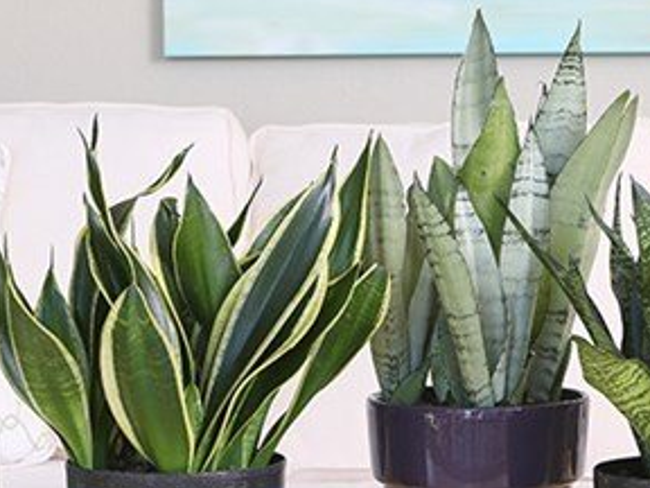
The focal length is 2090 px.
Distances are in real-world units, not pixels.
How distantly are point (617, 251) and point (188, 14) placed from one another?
7.25 feet

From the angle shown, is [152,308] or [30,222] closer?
[152,308]

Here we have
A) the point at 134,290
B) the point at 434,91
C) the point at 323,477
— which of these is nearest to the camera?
the point at 134,290

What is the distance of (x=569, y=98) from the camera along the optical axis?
1.36 m

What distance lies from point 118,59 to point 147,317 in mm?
2244

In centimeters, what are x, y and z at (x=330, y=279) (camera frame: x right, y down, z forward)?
(0, 2, 132)

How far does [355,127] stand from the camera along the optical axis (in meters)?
2.99

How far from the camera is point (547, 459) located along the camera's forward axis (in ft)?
4.40

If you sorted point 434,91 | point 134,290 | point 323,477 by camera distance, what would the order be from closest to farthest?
point 134,290, point 323,477, point 434,91

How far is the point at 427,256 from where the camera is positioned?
1.30 m

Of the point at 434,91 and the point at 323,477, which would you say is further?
the point at 434,91

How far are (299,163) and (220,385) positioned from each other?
1.67m

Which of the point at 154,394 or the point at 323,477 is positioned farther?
the point at 323,477

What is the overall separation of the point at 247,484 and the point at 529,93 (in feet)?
7.02

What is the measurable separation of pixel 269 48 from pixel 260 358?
7.00 ft

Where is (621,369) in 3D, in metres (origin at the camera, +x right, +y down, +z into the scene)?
(0.17, 0.07, 1.17)

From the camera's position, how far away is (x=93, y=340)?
133cm

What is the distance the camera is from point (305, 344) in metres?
1.29

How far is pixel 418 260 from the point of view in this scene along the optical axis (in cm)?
138

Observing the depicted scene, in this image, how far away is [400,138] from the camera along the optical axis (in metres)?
2.93

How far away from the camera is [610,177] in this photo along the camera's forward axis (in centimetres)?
132

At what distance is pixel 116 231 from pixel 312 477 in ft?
4.33

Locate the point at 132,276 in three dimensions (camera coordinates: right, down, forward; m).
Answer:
(-0.12, 0.02, 1.30)
